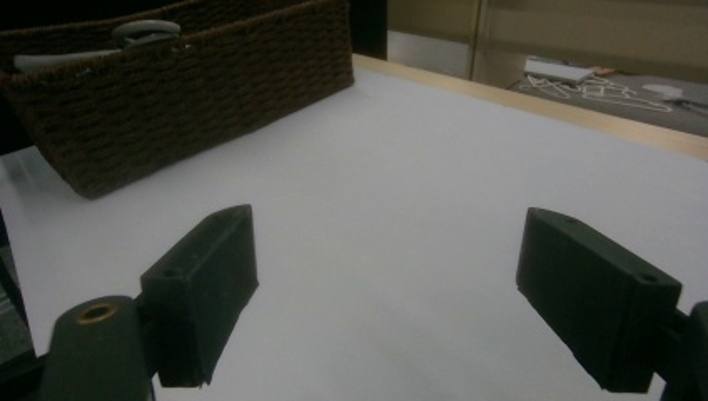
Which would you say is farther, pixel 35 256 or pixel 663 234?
pixel 35 256

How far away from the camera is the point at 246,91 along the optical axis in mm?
426

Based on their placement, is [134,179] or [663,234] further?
[134,179]

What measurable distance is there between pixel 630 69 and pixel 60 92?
169.8 centimetres

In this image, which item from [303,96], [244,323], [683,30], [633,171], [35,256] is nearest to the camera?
[244,323]

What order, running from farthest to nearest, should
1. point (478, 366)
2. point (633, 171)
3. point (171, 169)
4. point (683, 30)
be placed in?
point (683, 30)
point (171, 169)
point (633, 171)
point (478, 366)

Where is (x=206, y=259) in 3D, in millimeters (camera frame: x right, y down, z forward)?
(-30, 12, 73)

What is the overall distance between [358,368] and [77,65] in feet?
1.115

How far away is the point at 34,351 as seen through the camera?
23.9 centimetres

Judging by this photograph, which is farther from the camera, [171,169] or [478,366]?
[171,169]

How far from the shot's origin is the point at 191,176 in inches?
15.05

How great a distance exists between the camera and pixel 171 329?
0.068m

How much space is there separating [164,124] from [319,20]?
0.232 m

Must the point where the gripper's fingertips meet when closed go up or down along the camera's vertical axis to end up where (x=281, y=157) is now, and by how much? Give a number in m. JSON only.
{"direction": "up", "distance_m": 0.053}

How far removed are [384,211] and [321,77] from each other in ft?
0.868

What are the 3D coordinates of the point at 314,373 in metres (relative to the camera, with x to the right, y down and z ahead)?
(-0.022, 0.098, 0.206)

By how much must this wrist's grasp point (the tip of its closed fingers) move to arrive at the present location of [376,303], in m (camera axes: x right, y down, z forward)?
(0.007, 0.061, 0.127)

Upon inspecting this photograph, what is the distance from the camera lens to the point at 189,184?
0.369 meters

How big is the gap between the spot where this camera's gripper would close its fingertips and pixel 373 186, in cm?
23.1

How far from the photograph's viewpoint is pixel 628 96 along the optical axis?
186.9cm

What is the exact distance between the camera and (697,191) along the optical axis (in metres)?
0.297

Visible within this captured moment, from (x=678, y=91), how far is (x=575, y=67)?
1.653 feet

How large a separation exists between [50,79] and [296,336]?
300 millimetres

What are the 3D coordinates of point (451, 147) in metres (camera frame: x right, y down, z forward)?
(0.104, -0.056, 0.385)

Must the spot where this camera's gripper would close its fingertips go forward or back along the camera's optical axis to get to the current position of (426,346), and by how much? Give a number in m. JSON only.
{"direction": "forward", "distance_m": 0.100}

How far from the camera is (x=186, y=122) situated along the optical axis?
394 millimetres

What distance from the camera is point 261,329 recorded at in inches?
9.08
